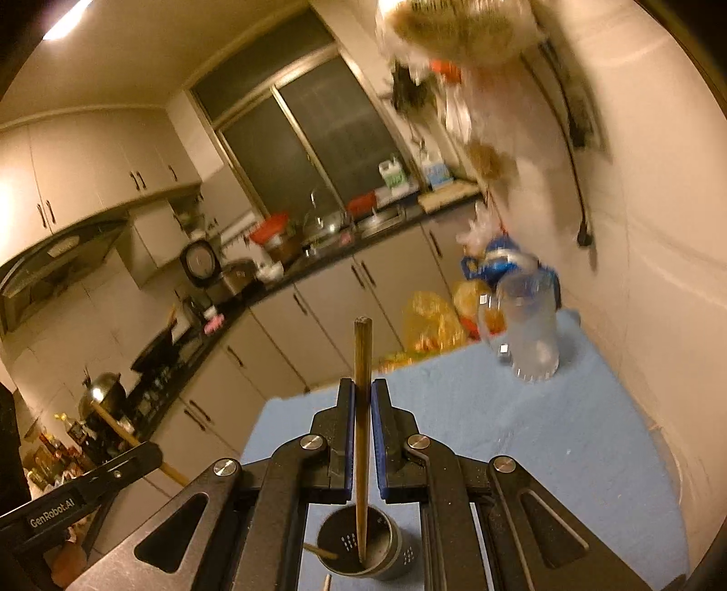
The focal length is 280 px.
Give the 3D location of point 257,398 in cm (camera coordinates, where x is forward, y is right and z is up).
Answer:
(139.2, -54.4, -45.2)

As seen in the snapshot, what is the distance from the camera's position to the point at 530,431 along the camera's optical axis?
11.56 inches

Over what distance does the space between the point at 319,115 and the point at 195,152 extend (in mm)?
974

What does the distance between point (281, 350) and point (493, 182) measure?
58.86 inches

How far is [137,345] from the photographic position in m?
1.256

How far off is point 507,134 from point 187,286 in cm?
203.8

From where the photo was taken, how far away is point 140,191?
1133mm

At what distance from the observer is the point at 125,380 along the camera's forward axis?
3.621 feet

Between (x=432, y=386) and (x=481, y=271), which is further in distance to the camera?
(x=481, y=271)

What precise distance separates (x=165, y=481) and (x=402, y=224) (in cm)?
149.8

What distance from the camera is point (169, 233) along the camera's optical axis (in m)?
1.401

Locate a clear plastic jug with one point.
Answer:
(529, 336)

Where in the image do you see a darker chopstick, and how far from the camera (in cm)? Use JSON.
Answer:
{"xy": [362, 409], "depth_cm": 12.0}

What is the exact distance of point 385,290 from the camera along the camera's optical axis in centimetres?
143.3

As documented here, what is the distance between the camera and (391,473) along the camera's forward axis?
7.3 centimetres

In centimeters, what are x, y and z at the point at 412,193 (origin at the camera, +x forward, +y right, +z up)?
(162.5, 34.3, 76.1)

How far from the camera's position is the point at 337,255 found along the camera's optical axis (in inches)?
53.97

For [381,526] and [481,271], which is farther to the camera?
[481,271]

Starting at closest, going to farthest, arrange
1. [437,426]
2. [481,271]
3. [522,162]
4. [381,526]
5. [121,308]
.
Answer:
[381,526] → [437,426] → [522,162] → [481,271] → [121,308]
